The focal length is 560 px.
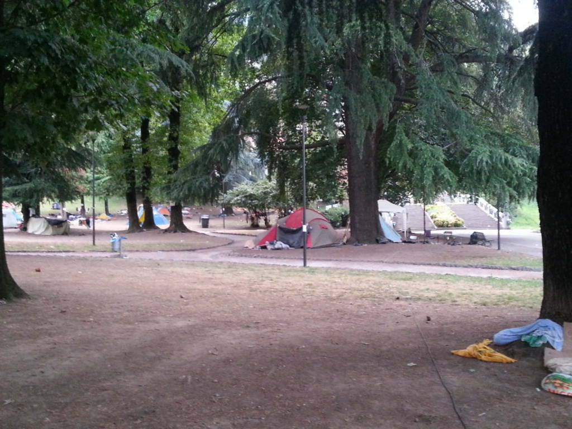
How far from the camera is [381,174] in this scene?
27.7m

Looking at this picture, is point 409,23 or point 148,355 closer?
point 148,355

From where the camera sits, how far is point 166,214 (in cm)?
6856

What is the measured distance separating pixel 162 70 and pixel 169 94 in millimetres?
12429

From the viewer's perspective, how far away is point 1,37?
7.96 meters

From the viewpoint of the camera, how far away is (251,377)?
209 inches

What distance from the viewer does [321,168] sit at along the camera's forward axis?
2872cm

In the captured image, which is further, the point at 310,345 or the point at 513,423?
the point at 310,345

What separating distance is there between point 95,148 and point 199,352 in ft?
109

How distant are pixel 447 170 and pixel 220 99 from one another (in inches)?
739

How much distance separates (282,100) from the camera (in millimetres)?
23922

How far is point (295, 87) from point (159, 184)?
15.4m

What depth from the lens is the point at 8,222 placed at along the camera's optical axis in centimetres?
4641

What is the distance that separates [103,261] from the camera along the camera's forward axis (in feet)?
57.3

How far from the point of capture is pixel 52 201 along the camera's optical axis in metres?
37.6

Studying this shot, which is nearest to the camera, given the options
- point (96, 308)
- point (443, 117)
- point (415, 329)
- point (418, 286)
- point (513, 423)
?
point (513, 423)

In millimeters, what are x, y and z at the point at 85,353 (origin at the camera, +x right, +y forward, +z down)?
(-2190, 6129, 1524)

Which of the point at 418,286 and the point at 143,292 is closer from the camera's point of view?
the point at 143,292

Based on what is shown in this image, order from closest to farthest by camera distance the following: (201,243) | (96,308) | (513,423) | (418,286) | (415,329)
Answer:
(513,423)
(415,329)
(96,308)
(418,286)
(201,243)

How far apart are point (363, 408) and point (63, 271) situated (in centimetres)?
1103

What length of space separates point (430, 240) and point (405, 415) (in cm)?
2782

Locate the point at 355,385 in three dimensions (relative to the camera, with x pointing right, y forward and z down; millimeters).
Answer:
(621, 5004, 1529)

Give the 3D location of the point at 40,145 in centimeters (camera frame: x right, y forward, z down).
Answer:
(-419, 955, -118)
